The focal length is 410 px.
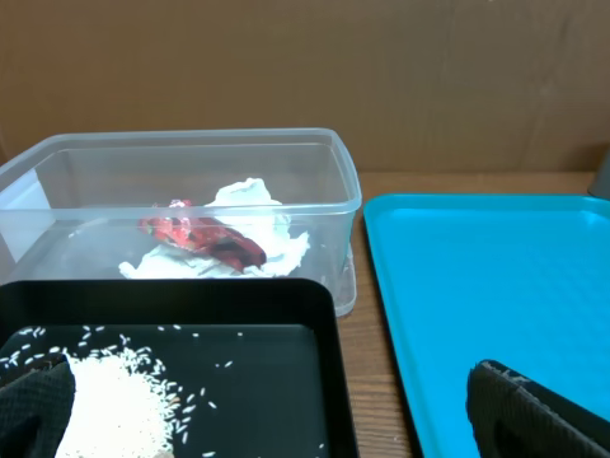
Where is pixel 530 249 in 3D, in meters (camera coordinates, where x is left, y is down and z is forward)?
(-0.231, 0.022, 0.442)

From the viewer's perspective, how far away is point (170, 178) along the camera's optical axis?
0.465 m

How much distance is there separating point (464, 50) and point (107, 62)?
47.3cm

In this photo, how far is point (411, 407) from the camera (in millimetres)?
264

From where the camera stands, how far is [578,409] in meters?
0.074

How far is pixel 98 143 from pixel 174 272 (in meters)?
0.212

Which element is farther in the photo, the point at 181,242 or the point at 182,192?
the point at 182,192

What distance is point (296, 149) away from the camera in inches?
17.85

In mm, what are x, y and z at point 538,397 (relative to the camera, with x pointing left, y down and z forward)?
(-42, 30, 77)

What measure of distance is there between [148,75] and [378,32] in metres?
0.311

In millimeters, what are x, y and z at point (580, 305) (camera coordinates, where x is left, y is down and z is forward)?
(-233, 65, 367)

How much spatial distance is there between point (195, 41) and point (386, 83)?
0.852ft

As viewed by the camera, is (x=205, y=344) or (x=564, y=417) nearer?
(x=564, y=417)

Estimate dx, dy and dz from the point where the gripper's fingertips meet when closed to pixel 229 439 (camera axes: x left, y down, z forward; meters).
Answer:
(0.038, 0.095, 0.154)

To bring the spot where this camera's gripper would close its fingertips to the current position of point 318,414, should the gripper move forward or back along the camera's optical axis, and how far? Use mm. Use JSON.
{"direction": "forward", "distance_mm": 172}

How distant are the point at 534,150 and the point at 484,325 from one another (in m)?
0.377

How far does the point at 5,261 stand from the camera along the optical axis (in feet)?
1.001

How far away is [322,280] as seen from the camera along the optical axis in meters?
0.331

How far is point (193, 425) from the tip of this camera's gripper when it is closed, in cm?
19.4

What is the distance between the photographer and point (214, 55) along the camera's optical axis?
541mm

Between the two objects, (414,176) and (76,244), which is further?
(414,176)

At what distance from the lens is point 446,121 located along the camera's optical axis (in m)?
0.589

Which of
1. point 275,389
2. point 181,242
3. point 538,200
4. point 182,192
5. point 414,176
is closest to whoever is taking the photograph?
point 275,389

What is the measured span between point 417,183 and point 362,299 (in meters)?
0.271

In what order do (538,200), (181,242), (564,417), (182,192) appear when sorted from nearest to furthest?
(564,417), (181,242), (182,192), (538,200)

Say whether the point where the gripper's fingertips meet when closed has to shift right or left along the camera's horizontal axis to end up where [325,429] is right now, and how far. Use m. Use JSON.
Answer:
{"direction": "right", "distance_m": 0.021}

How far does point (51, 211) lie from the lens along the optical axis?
11.16 inches
